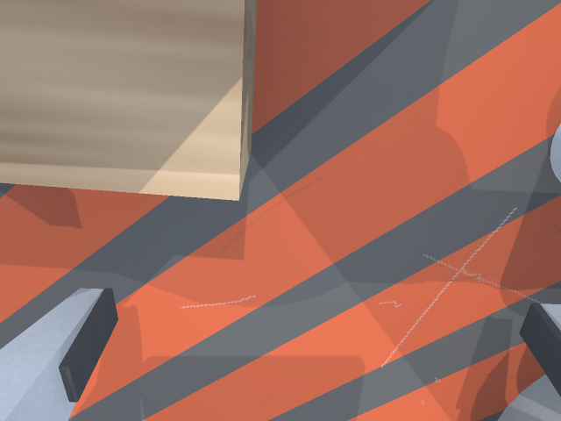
What left-right shift would put the TCP in line with the block?
a: 3.1 cm right
b: 3.1 cm left
b: 3.1 cm left
How far do the fingertips need to slide left or right to match up with the point at (463, 391)?
a: 4.5 cm left
b: 4.5 cm right
b: 4.5 cm right
depth from camera for the block
a: 3.1 cm
b: 26.9 cm
c: 13.0 cm
d: 6.3 cm
d: 6.3 cm
Need to know: does aligning with the point at (0, 285) require a leftward move of the jaws?
a: No
b: Yes
b: Yes
What vertical jog, in the end effector's frame, puts the fingertips in line with the block?
a: 5.0 cm up
b: 5.0 cm down
a: 5.0 cm up
How far should the end effector advance along its axis to be level with the point at (0, 285)? Answer in centimeters.
1.4 cm
In the left-right direction, how far is the point at (300, 203) from the fingers? Answer in centimeters.
0.5 cm left
